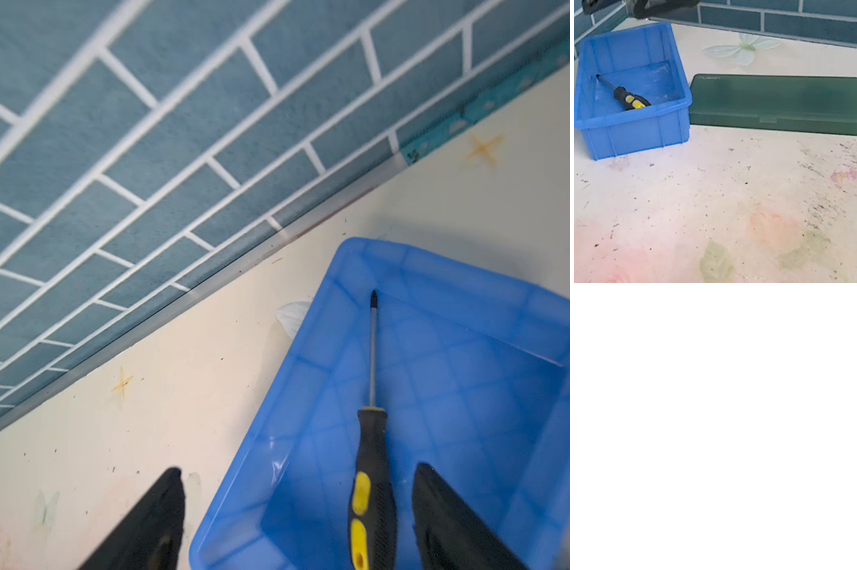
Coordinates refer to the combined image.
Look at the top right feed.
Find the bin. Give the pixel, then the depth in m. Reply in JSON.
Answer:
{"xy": [628, 133], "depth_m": 0.400}

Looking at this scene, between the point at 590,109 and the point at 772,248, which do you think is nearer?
the point at 772,248

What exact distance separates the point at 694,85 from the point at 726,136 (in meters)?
0.079

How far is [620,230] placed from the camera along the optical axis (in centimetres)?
35.5

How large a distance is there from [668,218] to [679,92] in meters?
0.153

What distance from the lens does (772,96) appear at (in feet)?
1.474

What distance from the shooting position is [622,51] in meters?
0.527

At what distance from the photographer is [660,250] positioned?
13.38 inches

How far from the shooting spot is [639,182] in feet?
1.291

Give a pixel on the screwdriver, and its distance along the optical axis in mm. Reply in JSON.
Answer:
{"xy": [627, 96], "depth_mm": 473}

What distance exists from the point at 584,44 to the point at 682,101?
0.210 meters

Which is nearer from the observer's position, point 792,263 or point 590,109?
point 792,263

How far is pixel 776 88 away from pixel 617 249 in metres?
0.253

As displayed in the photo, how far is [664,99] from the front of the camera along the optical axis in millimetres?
487

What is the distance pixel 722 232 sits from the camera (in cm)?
35.0

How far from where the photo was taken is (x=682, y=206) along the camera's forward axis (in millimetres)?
372

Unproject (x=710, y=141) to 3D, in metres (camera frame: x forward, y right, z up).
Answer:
(0.431, -0.010, 0.001)

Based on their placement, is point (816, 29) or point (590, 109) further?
point (816, 29)

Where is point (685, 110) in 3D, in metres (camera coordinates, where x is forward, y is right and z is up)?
(0.401, -0.037, 0.032)

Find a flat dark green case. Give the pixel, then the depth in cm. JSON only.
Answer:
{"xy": [778, 103], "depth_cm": 44.1}
